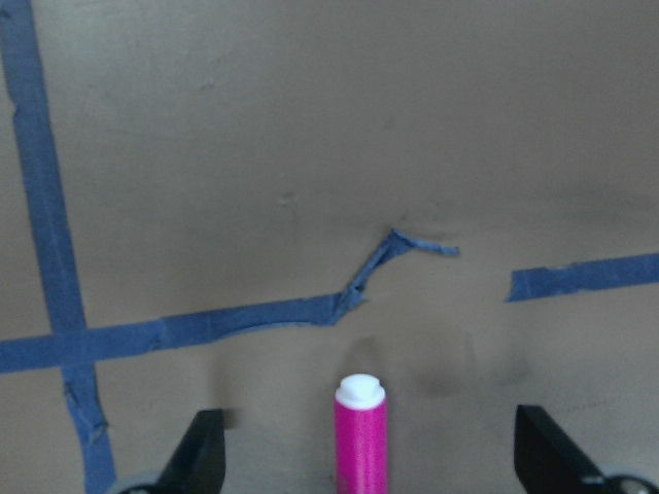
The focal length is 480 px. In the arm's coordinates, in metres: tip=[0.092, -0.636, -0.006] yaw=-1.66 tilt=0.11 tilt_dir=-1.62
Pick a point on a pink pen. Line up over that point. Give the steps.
Pink pen: at (360, 436)
Spot straight below the gripper: (367, 422)
Offset right in the picture ~ -0.005 m
Offset up in the picture ~ 0.004 m
Picture right, in the arm's axes = (cos(yaw), sin(yaw)) = (cos(-1.66), sin(-1.66)) = (-0.089, -0.996)
Picture up, in the arm's axes = (-sin(yaw), cos(yaw)) = (0.996, -0.089)
Move = offset right * picture right + offset up * picture up = -0.005 * (-0.089, -0.996) + 0.004 * (0.996, -0.089) = (0.004, 0.005) m
New position = tip + move = (0.092, -0.636) + (0.004, 0.005) = (0.096, -0.631) m
Distance to move = sqrt(0.004**2 + 0.005**2) = 0.006 m
Lined up before the move (within 0.02 m)? 0.006 < 0.02, so yes
